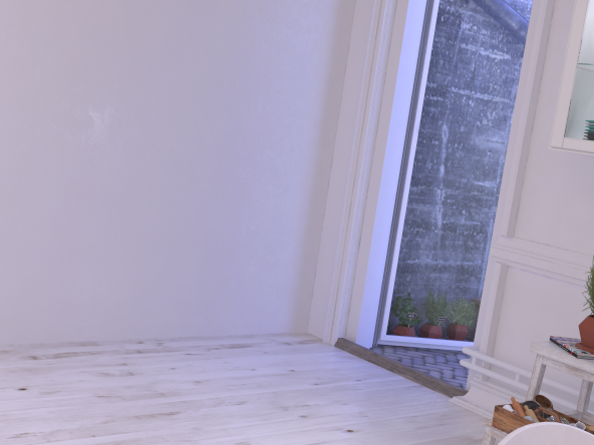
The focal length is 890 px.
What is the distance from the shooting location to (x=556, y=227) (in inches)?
150

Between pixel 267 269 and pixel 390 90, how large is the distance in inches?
46.4

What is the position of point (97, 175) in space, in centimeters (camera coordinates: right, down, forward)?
(-92, -21, 424)

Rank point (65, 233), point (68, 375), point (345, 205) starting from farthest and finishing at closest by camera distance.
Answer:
1. point (345, 205)
2. point (65, 233)
3. point (68, 375)

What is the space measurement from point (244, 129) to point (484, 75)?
1.38m

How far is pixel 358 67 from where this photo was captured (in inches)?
193

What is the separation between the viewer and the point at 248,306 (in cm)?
488

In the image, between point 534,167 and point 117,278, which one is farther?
point 117,278

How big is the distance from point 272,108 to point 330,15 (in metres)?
0.62

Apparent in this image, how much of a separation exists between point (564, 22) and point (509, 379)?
1.59 m

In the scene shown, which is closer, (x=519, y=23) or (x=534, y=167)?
(x=534, y=167)

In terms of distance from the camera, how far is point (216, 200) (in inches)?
183

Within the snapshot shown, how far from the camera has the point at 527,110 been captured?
3900mm

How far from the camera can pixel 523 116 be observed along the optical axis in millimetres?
3952

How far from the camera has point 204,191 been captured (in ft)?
15.1

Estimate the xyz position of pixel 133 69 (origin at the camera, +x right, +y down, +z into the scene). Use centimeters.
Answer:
(-76, -71, 426)

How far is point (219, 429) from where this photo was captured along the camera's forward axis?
339 centimetres

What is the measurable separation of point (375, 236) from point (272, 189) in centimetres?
61

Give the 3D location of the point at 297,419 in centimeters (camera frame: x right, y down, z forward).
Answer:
(0, 80, 362)

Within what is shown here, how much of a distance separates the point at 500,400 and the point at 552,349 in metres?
0.96

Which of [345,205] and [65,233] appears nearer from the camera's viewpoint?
[65,233]

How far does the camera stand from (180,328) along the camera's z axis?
4.65 m

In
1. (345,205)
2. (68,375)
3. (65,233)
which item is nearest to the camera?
(68,375)
